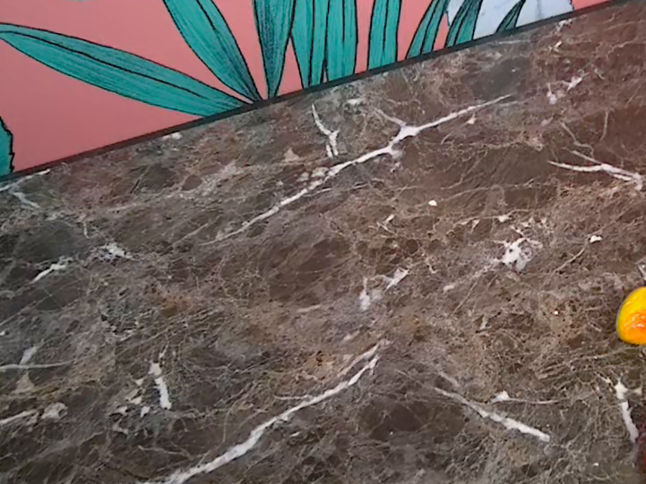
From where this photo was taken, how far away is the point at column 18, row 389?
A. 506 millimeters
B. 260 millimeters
A
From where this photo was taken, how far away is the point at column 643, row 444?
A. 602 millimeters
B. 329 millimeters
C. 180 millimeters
B
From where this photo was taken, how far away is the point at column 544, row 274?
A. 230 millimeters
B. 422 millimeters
B
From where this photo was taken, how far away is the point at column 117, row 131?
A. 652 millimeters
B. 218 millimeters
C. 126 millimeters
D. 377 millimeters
A
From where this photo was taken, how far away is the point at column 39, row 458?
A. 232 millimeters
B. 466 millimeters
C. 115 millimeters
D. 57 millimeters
B
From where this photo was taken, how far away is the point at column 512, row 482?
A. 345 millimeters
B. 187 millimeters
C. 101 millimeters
A
